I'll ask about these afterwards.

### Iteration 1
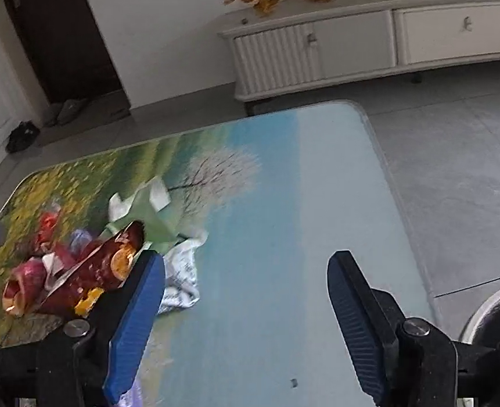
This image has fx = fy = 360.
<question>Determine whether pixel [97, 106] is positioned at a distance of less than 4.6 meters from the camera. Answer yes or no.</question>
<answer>Yes</answer>
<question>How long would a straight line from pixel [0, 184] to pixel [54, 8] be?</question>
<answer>Close to 1.21 meters.</answer>
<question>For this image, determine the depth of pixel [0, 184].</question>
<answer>Somewhere near 1.76 meters.</answer>

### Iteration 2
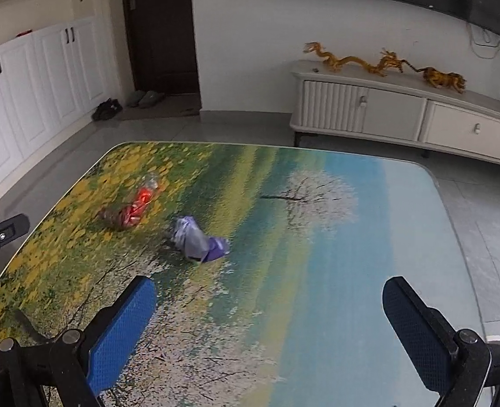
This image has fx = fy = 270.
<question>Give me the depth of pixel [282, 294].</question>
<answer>That's 0.23 meters.</answer>
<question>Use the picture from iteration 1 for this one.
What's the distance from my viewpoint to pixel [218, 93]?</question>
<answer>1.62 meters from the camera.</answer>
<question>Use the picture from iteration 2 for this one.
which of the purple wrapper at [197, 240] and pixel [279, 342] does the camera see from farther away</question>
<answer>That would be the purple wrapper at [197, 240].</answer>
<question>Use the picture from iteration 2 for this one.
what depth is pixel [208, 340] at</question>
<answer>Depth: 0.20 meters.</answer>
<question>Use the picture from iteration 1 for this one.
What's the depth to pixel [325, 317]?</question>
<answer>The depth is 0.25 meters.</answer>
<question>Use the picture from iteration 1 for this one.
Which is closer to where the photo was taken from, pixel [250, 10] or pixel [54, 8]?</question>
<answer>That would be pixel [250, 10].</answer>
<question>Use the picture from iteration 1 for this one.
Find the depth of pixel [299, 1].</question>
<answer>1.22 meters from the camera.</answer>
